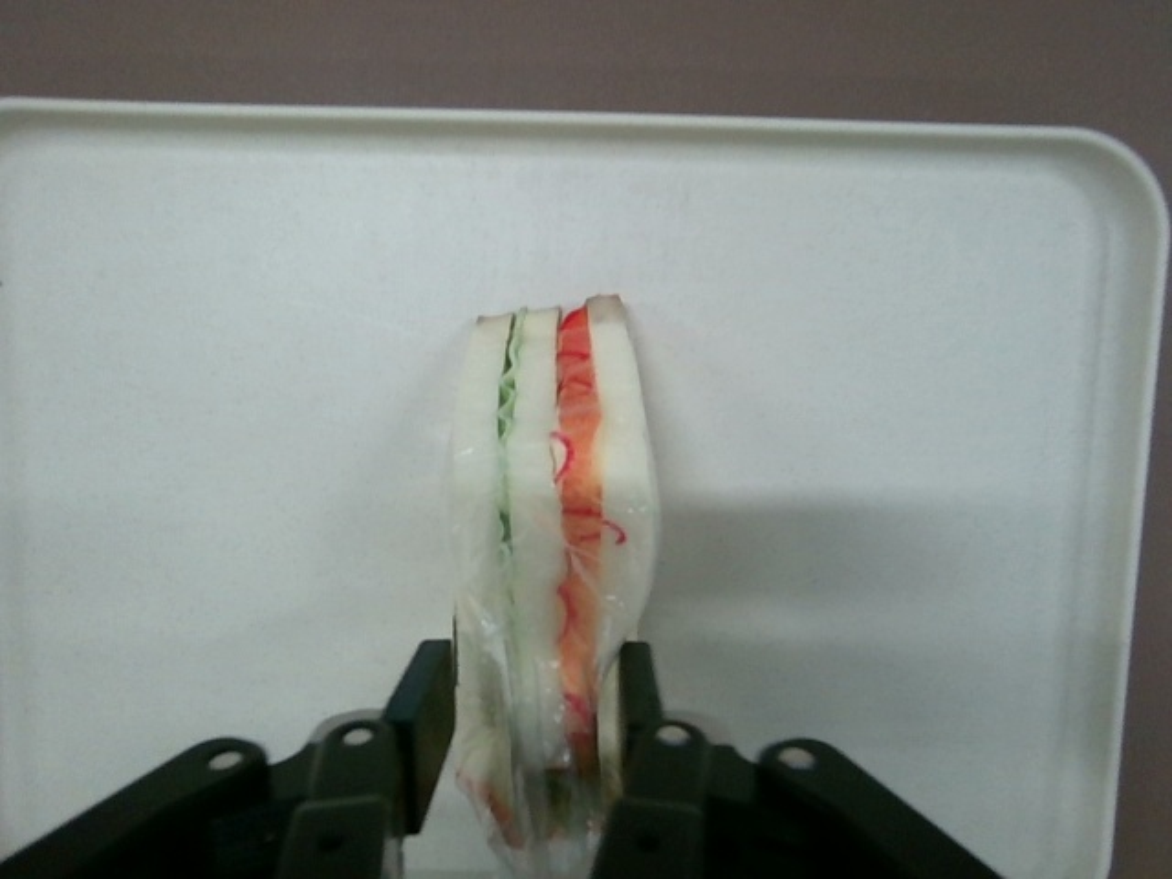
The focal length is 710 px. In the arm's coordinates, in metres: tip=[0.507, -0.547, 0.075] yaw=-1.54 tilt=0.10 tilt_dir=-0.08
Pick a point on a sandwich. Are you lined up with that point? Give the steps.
Sandwich: pixel (559, 513)
Where the gripper would land: (538, 676)
Gap right in the image ≈ 0.005 m
Gap up in the image ≈ 0.038 m
Image right, in the arm's axes = (cos(yaw), sin(yaw)) = (cos(-1.54), sin(-1.54)) = (0.031, -1.000)
Image up, in the arm's axes = (-sin(yaw), cos(yaw)) = (1.000, 0.031)
Move = gap right * image right + gap up * image up = 0.005 * (0.031, -1.000) + 0.038 * (1.000, 0.031) = (0.038, -0.004) m
Goal = tip + move = (0.507, -0.547) + (0.038, -0.004) = (0.545, -0.551) m
Distance to move = sqrt(0.038^2 + (-0.004)^2) = 0.038 m
Lined up (within 0.02 m)? 0.038 >= 0.02, so no
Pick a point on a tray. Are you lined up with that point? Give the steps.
Tray: pixel (222, 365)
Where the gripper would land: (538, 676)
Gap right in the image ≈ -0.103 m
Gap up in the image ≈ 0.076 m
Image right, in the arm's axes = (cos(yaw), sin(yaw)) = (cos(-1.54), sin(-1.54)) = (0.031, -1.000)
Image up, in the arm's axes = (-sin(yaw), cos(yaw)) = (1.000, 0.031)
Move = gap right * image right + gap up * image up = -0.103 * (0.031, -1.000) + 0.076 * (1.000, 0.031) = (0.073, 0.105) m
Goal = tip + move = (0.507, -0.547) + (0.073, 0.105) = (0.580, -0.442) m
Distance to move = sqrt(0.073^2 + 0.105^2) = 0.128 m
Lined up (within 0.02 m)? 0.128 >= 0.02, so no
